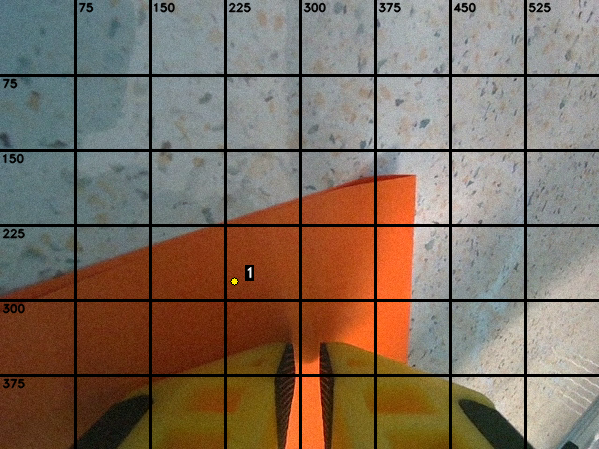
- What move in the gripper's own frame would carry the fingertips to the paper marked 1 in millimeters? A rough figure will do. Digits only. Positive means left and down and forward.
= [14, -29, -7]
